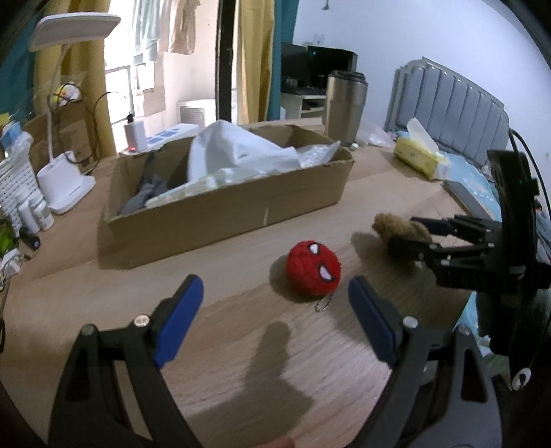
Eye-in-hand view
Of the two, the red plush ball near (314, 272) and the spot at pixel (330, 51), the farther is the spot at pixel (330, 51).
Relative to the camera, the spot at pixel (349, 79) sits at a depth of 32.3 cm.
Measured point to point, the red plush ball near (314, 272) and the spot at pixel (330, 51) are 199.0 cm apart.
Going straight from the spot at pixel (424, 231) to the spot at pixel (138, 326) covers 24.1 cm.
